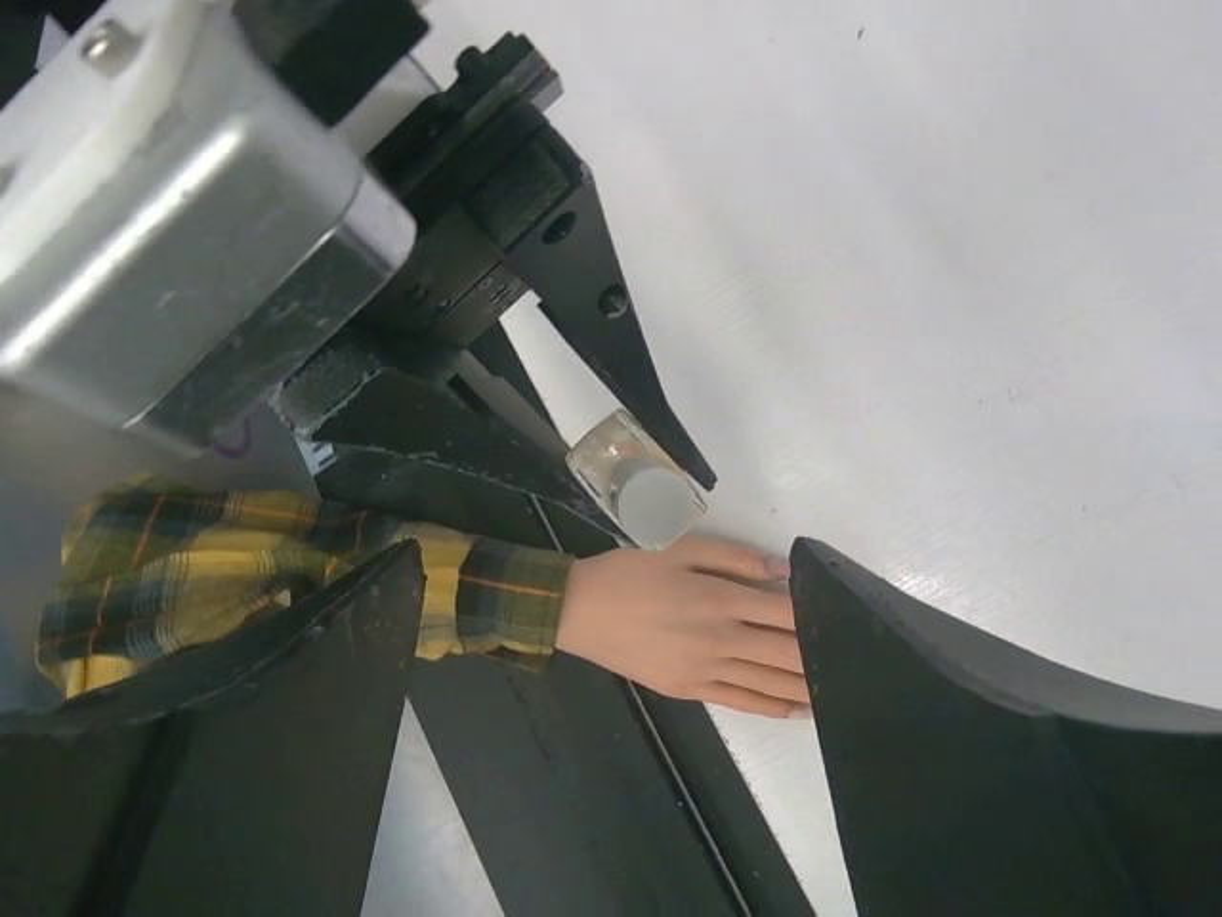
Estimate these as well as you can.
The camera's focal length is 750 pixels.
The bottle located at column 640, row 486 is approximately 2.2 cm in width.
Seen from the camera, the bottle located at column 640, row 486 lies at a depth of 18.8 cm.
